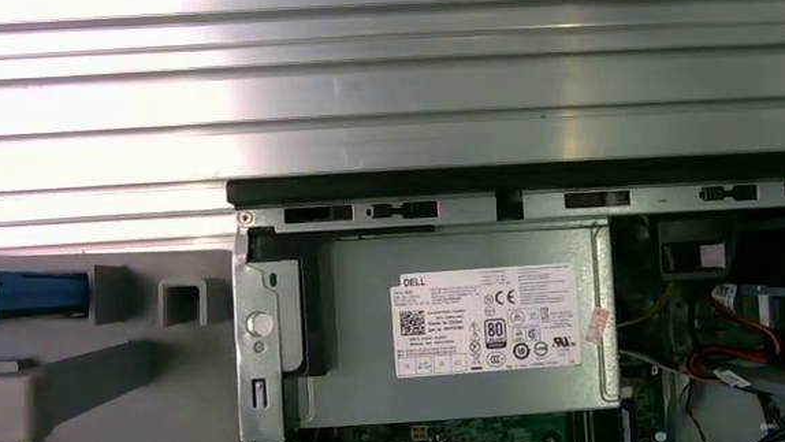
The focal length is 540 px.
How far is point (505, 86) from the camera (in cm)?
38.7
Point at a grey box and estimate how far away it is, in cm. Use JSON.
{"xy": [361, 390], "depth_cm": 22.2}
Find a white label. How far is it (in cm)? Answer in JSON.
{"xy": [506, 318], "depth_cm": 22.3}
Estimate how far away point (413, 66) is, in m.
0.386
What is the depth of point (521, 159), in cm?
38.5
